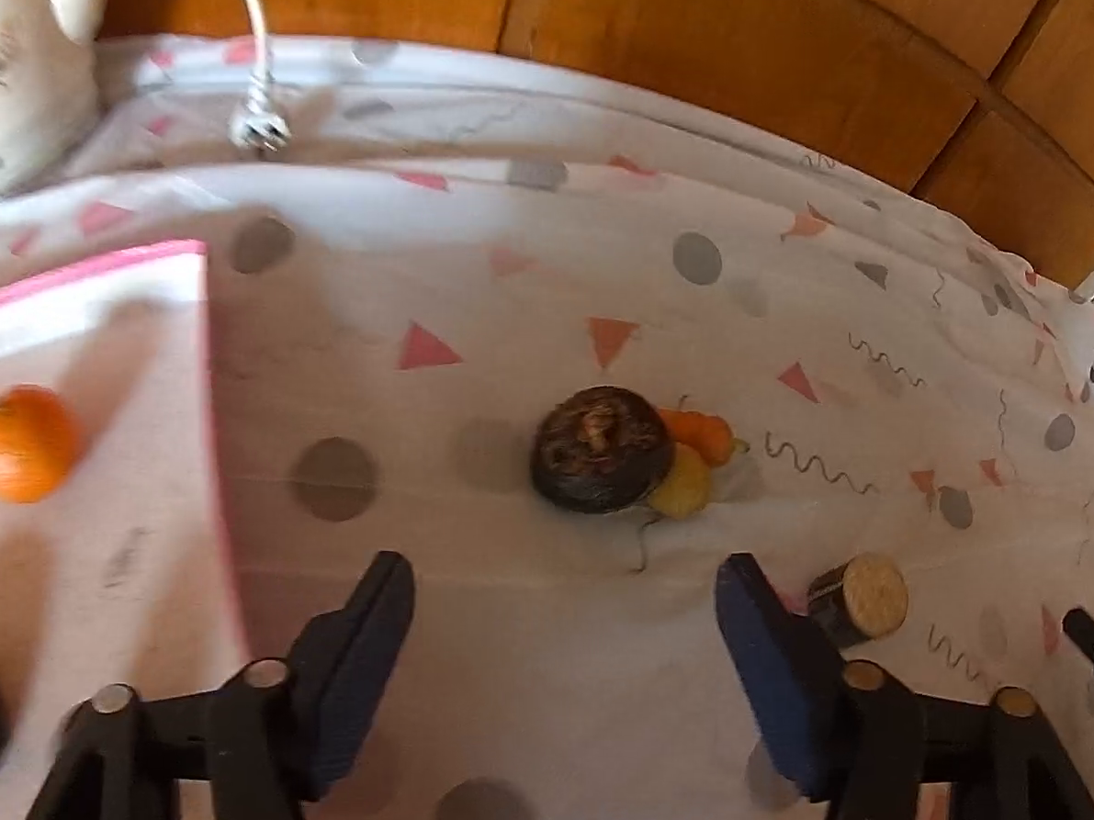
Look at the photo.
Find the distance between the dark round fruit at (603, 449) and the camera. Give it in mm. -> approximately 179 millimetres
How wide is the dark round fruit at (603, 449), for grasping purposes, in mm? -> approximately 46 millimetres
